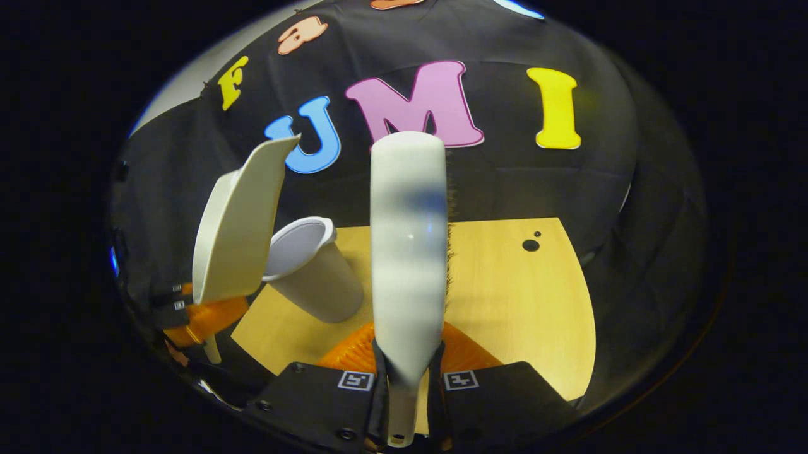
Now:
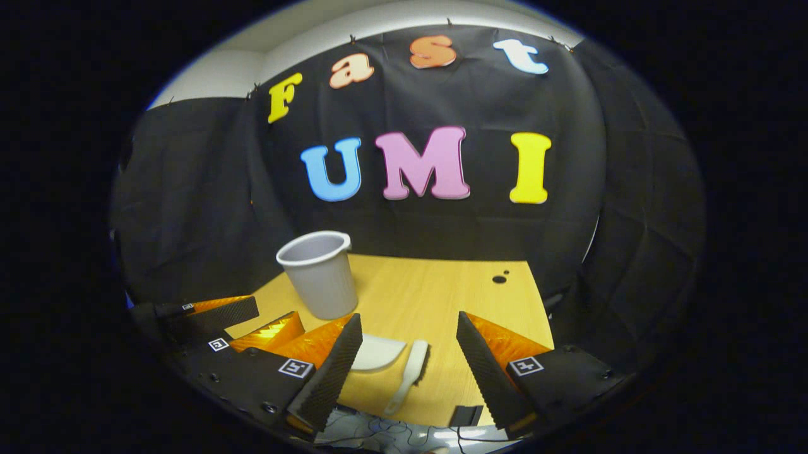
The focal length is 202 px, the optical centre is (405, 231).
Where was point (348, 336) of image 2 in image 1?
on the gripper
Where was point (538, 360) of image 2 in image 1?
on the gripper
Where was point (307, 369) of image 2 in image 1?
on the gripper
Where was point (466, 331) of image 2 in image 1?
on the gripper
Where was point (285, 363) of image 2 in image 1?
on the gripper
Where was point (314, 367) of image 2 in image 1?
on the gripper
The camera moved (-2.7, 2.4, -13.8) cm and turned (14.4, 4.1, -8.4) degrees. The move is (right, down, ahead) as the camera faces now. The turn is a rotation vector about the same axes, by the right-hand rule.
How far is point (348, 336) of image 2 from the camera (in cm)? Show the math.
Match in image 1: it moves with the camera, so can't triangulate
Estimated depth ≈ 10.3 cm
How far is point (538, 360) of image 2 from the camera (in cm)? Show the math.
Match in image 1: it moves with the camera, so can't triangulate
Estimated depth ≈ 5.9 cm
